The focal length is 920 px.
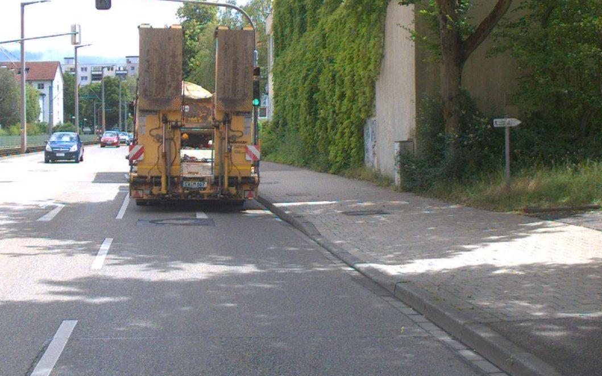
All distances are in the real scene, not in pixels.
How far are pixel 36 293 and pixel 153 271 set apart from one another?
182cm

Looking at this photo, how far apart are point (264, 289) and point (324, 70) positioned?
2422cm

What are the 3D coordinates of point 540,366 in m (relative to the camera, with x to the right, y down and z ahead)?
(1.47, 1.04, 5.85)

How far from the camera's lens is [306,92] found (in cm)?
3358

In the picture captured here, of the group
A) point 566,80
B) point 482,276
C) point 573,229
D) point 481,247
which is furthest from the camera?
point 566,80

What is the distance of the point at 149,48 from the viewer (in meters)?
16.9

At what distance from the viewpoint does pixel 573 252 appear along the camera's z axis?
1089 centimetres

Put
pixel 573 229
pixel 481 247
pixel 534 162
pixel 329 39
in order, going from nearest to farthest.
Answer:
1. pixel 481 247
2. pixel 573 229
3. pixel 534 162
4. pixel 329 39

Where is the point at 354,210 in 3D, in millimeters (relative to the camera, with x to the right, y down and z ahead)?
(964, 384, 16954)

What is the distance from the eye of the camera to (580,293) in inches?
330

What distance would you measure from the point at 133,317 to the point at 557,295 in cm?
373

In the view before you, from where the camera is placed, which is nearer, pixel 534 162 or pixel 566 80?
pixel 534 162

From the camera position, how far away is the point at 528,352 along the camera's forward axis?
250 inches

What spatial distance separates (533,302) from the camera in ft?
26.7

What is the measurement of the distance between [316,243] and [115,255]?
3.06m

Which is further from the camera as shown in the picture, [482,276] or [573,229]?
[573,229]

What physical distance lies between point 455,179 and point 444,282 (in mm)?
10027

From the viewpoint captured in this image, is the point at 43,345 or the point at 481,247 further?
the point at 481,247

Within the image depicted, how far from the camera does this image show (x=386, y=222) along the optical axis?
1499 centimetres

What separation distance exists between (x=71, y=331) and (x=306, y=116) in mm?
27373

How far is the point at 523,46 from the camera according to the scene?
64.7 feet

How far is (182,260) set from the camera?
1128 centimetres

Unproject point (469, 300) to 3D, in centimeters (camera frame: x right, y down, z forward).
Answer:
(146, 92, 820)
